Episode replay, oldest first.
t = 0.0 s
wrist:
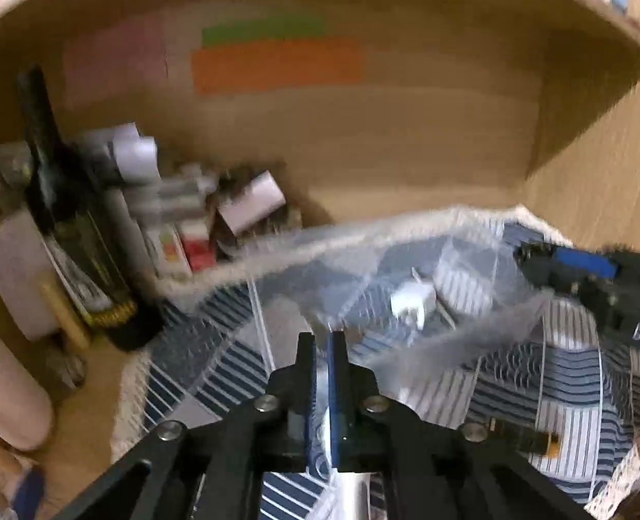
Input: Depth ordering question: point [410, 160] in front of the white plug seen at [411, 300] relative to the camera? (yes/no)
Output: no
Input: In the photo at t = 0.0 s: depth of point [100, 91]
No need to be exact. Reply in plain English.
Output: It's 27 cm away.
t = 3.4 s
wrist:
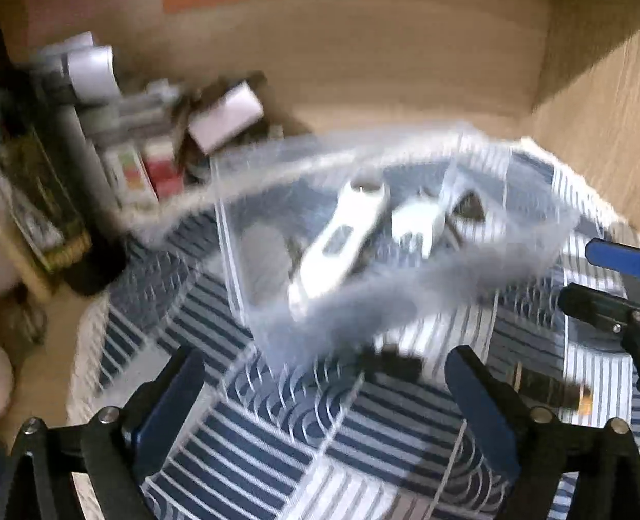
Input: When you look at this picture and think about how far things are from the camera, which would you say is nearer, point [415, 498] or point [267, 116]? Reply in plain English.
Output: Looks like point [415, 498].
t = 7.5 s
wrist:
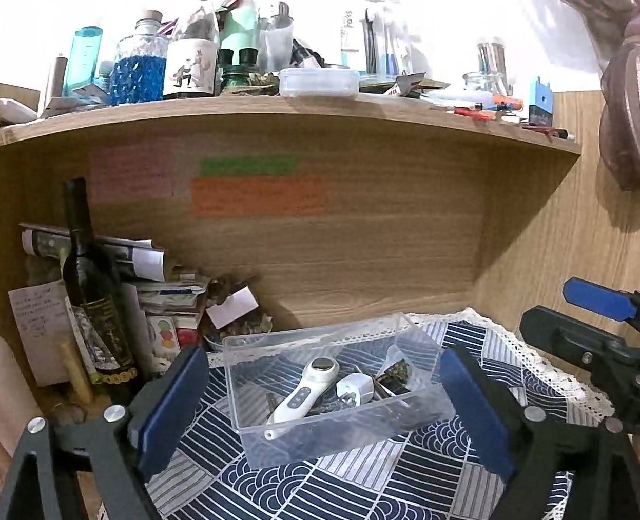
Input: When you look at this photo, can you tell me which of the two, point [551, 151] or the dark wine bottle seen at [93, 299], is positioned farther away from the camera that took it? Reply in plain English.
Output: point [551, 151]
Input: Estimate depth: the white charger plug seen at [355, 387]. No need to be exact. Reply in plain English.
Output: The camera is 35 cm from the white charger plug seen at [355, 387].
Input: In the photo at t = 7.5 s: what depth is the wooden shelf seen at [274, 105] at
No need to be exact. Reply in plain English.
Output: It's about 23 cm away.
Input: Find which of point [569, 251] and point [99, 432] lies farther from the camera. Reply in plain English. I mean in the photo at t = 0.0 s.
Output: That's point [99, 432].
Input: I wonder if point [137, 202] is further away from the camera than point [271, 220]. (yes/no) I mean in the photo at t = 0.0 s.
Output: no
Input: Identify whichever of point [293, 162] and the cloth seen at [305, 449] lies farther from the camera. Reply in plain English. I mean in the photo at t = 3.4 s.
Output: Point [293, 162] is deeper.
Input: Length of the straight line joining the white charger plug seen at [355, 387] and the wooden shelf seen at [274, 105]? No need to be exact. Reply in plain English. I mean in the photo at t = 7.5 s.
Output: approx 31 cm
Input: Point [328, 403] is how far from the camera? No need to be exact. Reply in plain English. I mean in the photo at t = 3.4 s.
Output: Approximately 18 cm.
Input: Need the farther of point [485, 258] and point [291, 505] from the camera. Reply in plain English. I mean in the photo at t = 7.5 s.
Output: Point [485, 258] is the more distant one.
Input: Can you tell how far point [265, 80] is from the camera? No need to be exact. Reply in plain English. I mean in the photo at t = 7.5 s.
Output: 26 cm from the camera.
